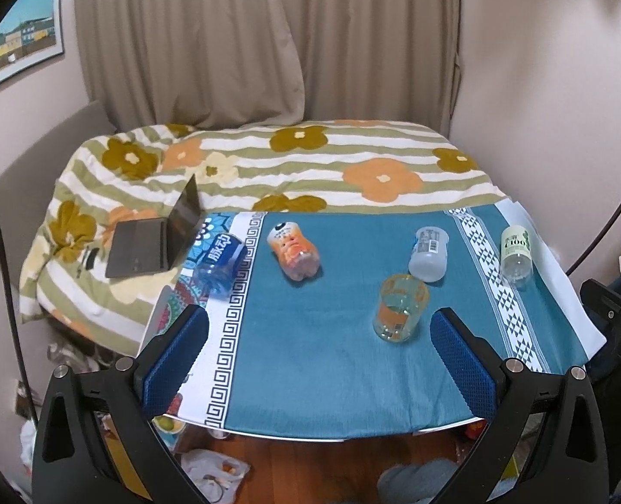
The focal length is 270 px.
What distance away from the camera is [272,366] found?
323mm

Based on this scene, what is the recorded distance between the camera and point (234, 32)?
94.4 cm

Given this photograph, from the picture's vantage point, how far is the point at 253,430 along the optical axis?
0.262 metres

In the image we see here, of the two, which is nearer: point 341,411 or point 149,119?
point 341,411

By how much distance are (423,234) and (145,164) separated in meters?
1.222

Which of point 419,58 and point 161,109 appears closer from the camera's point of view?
point 419,58

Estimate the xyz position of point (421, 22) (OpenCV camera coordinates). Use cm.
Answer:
(59.6, -123.4, 93.8)

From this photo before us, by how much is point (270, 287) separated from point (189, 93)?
4.597 feet

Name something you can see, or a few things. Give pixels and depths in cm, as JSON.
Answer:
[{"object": "open laptop", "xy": [159, 240], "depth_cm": 77.2}, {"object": "flowered striped bed", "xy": [280, 171], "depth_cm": 97.3}, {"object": "teal tablecloth", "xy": [323, 356], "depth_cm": 33.1}]

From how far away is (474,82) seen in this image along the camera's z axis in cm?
96.9

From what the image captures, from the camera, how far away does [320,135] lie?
111.3 cm

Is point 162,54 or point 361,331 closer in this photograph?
point 361,331

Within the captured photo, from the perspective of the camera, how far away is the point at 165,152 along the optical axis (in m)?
1.158

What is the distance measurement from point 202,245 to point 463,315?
1.521 ft

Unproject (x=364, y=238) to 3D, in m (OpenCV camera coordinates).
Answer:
(0.096, -0.025, 0.472)

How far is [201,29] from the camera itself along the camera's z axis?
92.1cm

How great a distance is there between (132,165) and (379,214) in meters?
1.102

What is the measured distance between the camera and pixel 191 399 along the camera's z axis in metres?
0.285
